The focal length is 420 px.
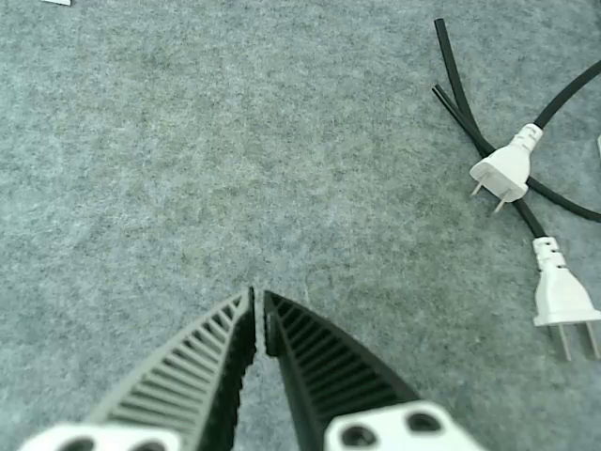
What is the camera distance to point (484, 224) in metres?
0.202

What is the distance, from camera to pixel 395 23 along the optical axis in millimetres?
245

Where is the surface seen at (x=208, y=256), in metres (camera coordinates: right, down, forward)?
(-0.040, 0.014, 0.191)

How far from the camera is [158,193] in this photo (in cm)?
20.2

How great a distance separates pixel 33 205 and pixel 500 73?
0.818 feet

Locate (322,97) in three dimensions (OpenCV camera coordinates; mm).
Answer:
(13, -68, 225)

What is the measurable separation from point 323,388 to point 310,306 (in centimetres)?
9.7

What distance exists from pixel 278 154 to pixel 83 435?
0.522 ft

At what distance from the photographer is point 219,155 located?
210 millimetres

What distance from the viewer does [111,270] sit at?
187 mm

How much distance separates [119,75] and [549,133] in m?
0.228

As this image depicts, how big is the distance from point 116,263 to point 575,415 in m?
0.203

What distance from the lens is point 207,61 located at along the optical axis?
0.231m

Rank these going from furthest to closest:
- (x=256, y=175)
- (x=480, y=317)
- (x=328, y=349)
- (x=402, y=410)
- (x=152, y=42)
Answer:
1. (x=152, y=42)
2. (x=256, y=175)
3. (x=480, y=317)
4. (x=328, y=349)
5. (x=402, y=410)

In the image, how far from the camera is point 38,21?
238mm

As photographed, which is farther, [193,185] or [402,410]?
[193,185]

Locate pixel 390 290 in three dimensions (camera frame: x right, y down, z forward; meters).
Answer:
(0.041, 0.029, 0.188)

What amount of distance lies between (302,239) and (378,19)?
14.2cm

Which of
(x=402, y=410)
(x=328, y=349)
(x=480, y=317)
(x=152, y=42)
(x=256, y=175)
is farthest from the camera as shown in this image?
(x=152, y=42)

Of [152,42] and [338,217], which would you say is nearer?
[338,217]

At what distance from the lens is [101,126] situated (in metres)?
0.214

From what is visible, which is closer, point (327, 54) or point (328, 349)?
point (328, 349)

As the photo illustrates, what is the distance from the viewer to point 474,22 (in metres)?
0.248
